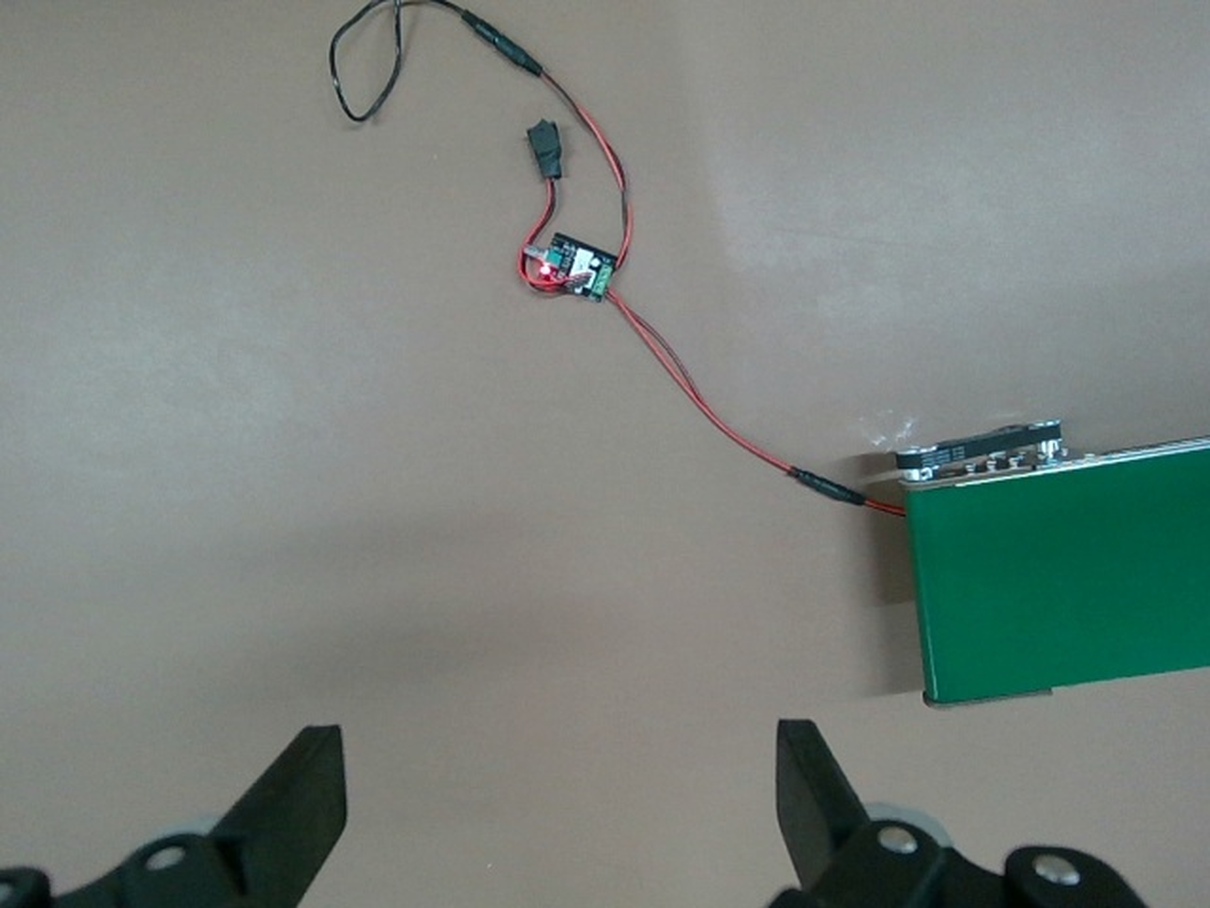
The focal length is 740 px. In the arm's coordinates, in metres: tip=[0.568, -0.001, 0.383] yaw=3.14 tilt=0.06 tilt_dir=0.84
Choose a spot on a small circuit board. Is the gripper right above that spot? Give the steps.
Small circuit board: pixel (573, 269)
Going straight down, the gripper lands at: (617, 477)
Error right in the picture: about -0.028 m
Error up in the picture: about 0.153 m
Picture right, in the arm's axes = (cos(yaw), sin(yaw)) = (cos(3.14), sin(3.14)) = (-1.000, 0.002)
Picture up, in the arm's axes = (-sin(yaw), cos(yaw)) = (-0.002, -1.000)
Move = error right * picture right + error up * picture up = -0.028 * (-1.000, 0.002) + 0.153 * (-0.002, -1.000) = (0.028, -0.153) m
Goal = tip + move = (0.568, -0.001) + (0.028, -0.153) = (0.596, -0.154) m
Distance to move = sqrt(0.028^2 + (-0.153)^2) = 0.156 m
Lined up (within 0.02 m)? 0.156 >= 0.02, so no
